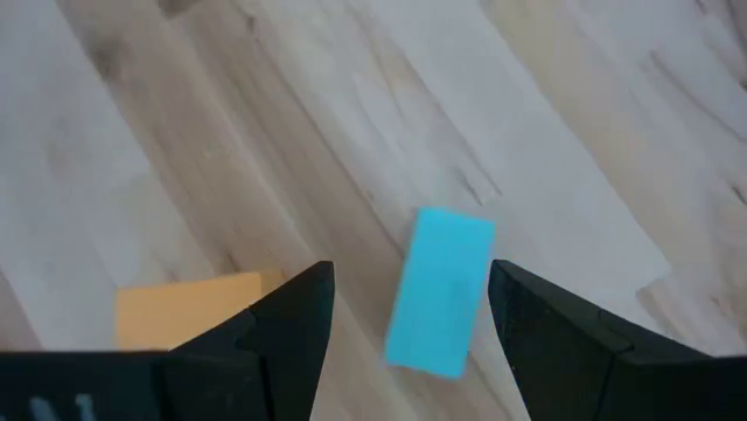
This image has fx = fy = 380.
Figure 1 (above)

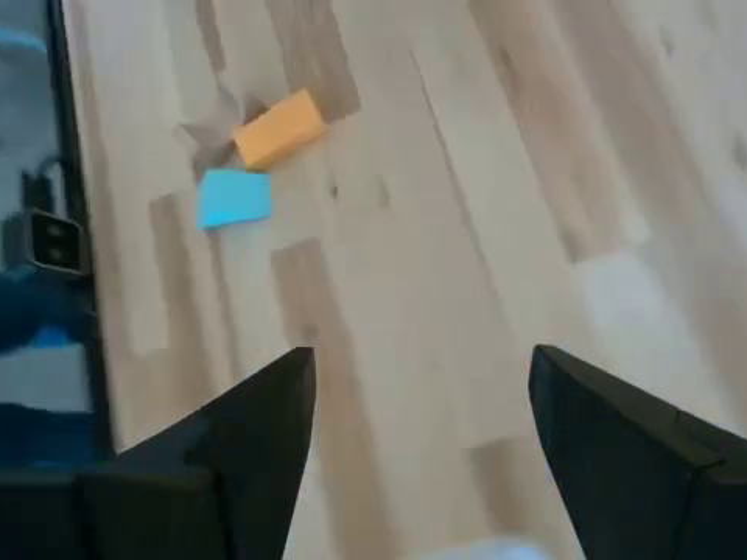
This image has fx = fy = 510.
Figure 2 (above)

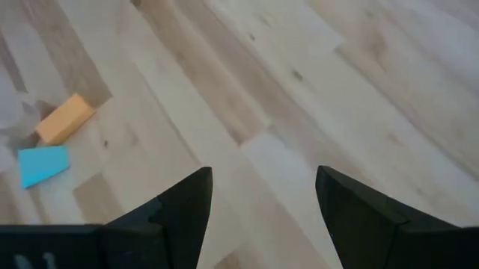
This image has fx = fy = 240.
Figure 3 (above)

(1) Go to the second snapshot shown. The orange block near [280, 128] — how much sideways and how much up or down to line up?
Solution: Left: 7.5 cm / up: 3.5 cm.
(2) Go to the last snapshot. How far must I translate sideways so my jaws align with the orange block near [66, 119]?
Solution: Left: 21.3 cm.
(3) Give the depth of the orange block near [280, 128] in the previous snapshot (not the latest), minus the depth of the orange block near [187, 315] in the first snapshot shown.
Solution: 19.3 cm.
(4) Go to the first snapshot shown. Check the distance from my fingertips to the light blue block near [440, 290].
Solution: 3.7 cm.
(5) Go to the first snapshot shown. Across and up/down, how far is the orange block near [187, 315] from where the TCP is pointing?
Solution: Left: 8.4 cm / down: 3.2 cm.
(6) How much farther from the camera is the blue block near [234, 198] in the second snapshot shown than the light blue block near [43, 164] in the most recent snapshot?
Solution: 7.5 cm.
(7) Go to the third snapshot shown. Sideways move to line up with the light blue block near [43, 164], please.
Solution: Left: 22.7 cm.
